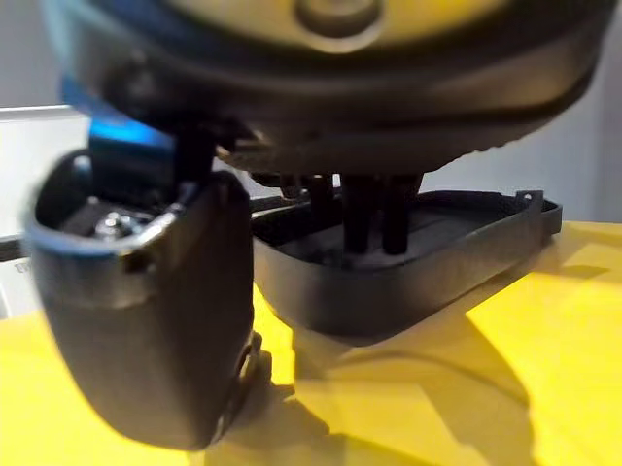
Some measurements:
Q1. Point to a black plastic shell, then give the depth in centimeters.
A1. (407, 281), 14.1 centimetres

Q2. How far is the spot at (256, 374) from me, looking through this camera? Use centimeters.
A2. 13.3

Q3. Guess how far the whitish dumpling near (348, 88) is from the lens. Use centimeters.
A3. can't see any whitish dumpling

